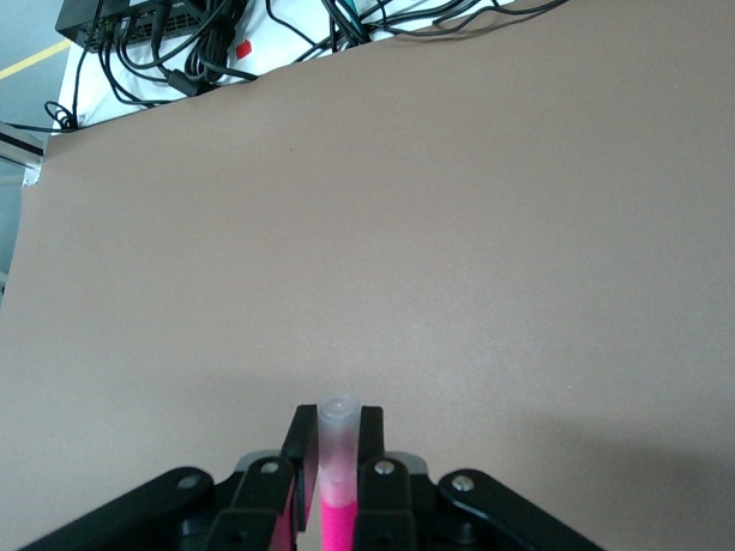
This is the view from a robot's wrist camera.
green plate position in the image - not in the image
